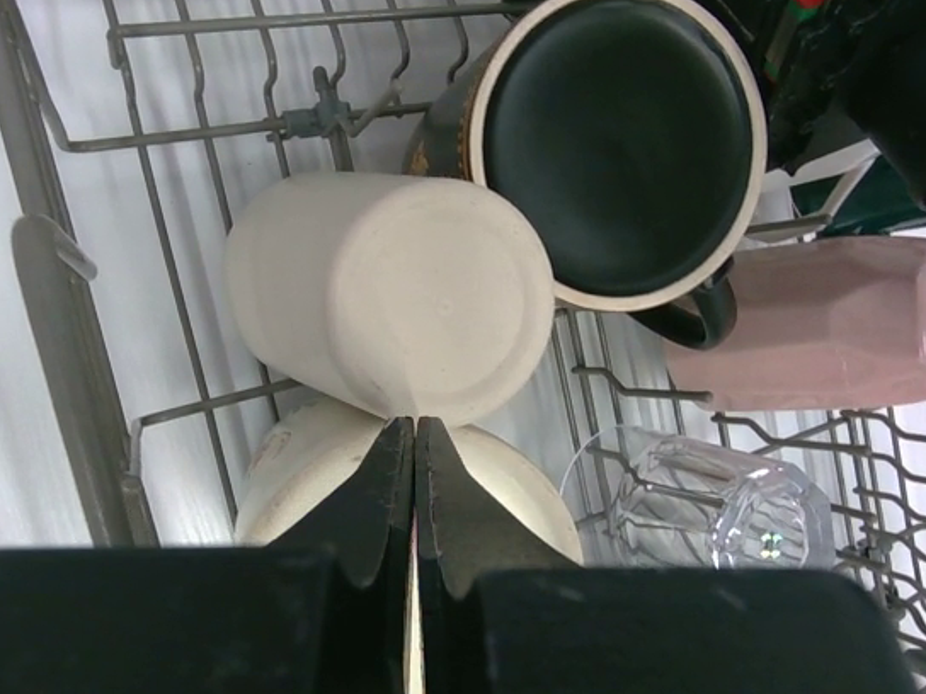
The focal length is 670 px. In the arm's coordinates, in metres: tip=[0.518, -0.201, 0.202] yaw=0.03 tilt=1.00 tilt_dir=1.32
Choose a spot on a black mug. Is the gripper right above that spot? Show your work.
Black mug: at (615, 136)
Spot straight below the gripper: (276, 416)
Error right in the picture ≈ 0.080 m
Error up in the picture ≈ 0.090 m
Picture right, in the arm's axes = (cos(yaw), sin(yaw)) = (cos(0.03), sin(0.03)) = (1.000, 0.030)
Picture up, in the arm's axes = (-sin(yaw), cos(yaw)) = (-0.030, 1.000)
Move = error right × picture right + error up × picture up = 0.080 × (1.000, 0.030) + 0.090 × (-0.030, 1.000) = (0.077, 0.092) m
New position = tip + move = (0.518, -0.201) + (0.077, 0.092) = (0.595, -0.109) m
Distance to move = √(0.077² + 0.092²) = 0.120 m
Lined up (within 0.02 m)? 0.120 ≥ 0.02, so no
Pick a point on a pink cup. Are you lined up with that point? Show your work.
Pink cup: at (828, 349)
Spot straight below the gripper: (276, 416)
Error right in the picture ≈ 0.209 m
Error up in the picture ≈ 0.027 m
Picture right, in the arm's axes = (cos(yaw), sin(yaw)) = (cos(0.03), sin(0.03)) = (1.000, 0.030)
Picture up, in the arm's axes = (-sin(yaw), cos(yaw)) = (-0.030, 1.000)
Move = error right × picture right + error up × picture up = 0.209 × (1.000, 0.030) + 0.027 × (-0.030, 1.000) = (0.208, 0.033) m
New position = tip + move = (0.518, -0.201) + (0.208, 0.033) = (0.726, -0.168) m
Distance to move = √(0.208² + 0.033²) = 0.211 m
Lined up (within 0.02 m)? 0.211 ≥ 0.02, so no
